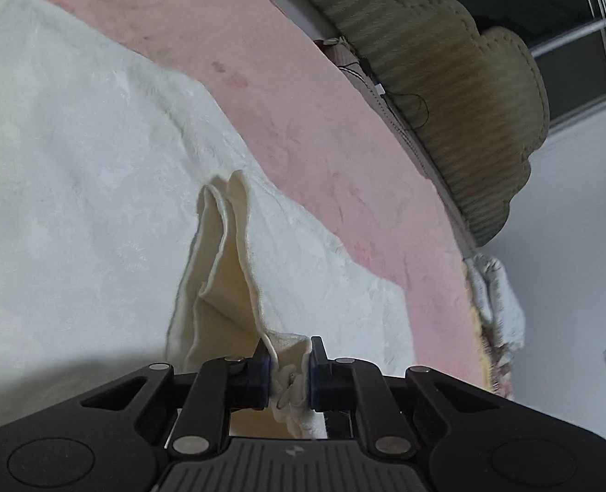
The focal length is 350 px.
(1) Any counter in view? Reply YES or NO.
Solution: NO
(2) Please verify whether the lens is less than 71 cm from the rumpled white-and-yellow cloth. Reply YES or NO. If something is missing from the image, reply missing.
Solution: NO
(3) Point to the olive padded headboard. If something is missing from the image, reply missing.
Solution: <449, 89>
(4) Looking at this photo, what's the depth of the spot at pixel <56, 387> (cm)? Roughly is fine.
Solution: 9 cm
